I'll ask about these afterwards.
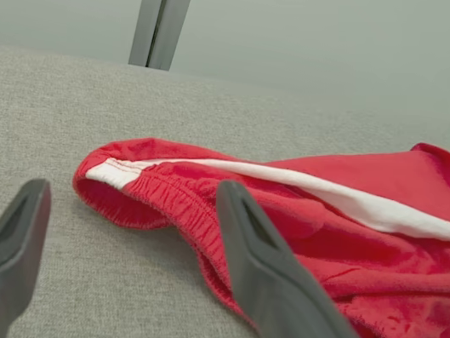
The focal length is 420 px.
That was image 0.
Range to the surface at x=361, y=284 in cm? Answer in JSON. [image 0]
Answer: {"answer_cm": 20.7}
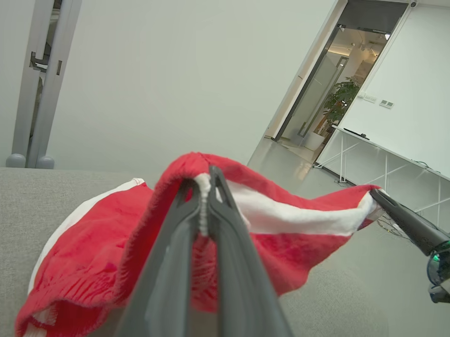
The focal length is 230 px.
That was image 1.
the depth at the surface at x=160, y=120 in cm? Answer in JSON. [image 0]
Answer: {"answer_cm": 32.2}
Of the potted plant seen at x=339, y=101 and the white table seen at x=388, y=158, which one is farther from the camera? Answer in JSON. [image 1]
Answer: {"answer": "potted plant"}
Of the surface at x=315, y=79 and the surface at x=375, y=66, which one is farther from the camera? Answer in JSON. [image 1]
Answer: {"answer": "surface at x=315, y=79"}
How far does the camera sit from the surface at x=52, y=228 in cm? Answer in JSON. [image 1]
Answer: {"answer_cm": 24.4}
